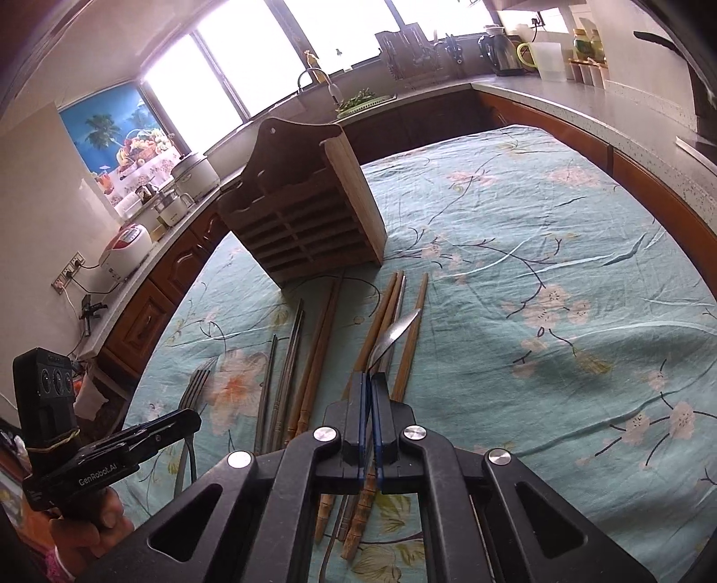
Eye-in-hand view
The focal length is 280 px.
Q: please estimate depth for point (471,300)
[centimetres] Reply in plain English.
A: That's 20.8 centimetres.
Q: what is distance between point (567,137) and point (348,79)
[centimetres] Reply in plain English.
A: Roughly 145.0 centimetres in a straight line.
Q: Guess how far point (210,301) is from the lens. [centimetres] Reply in plain English.
A: 41.8 centimetres from the camera.
